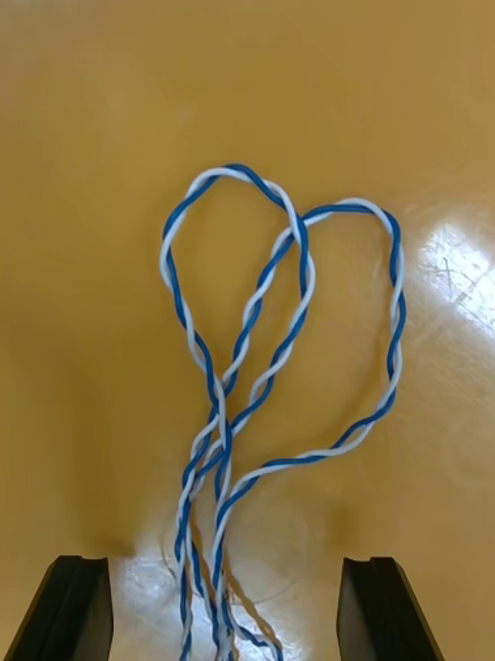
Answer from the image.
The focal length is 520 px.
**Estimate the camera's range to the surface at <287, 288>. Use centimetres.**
9.3 cm

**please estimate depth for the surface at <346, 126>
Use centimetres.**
8.4 cm

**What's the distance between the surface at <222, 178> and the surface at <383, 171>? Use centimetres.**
2.7 cm

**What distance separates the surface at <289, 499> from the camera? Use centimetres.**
10.8 cm

